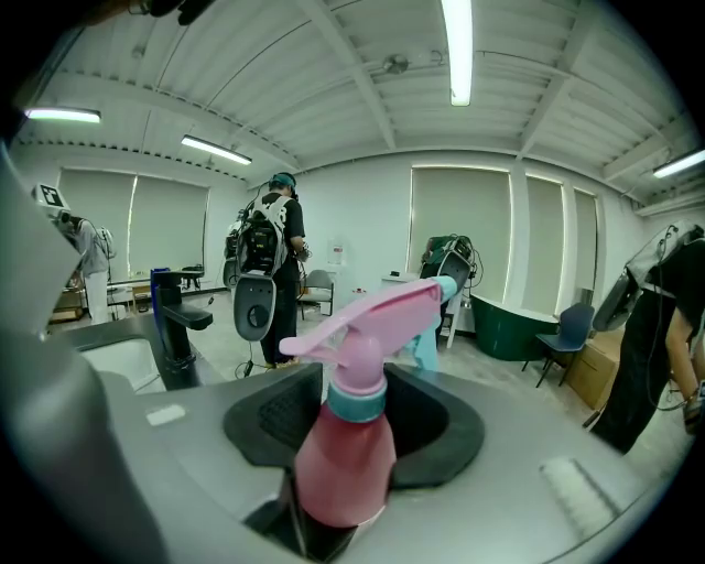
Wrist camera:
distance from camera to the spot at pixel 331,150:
2.60m
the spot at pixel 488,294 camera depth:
2.21m
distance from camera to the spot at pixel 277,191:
1.16m
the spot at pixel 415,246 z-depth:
2.56m
